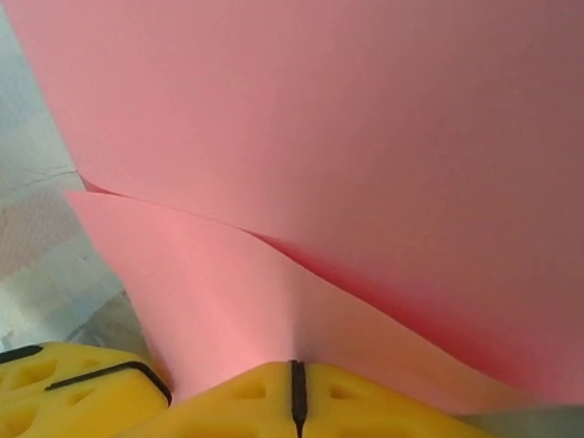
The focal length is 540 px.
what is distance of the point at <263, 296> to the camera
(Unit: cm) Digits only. 8.9
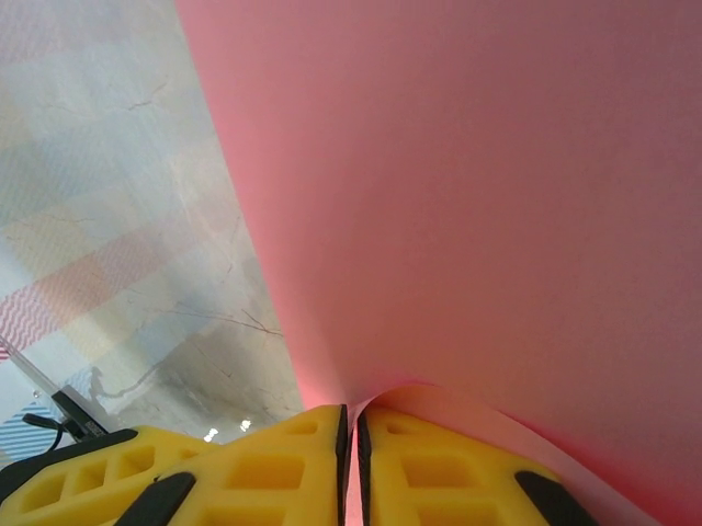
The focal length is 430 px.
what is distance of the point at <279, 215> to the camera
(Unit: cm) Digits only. 7.5
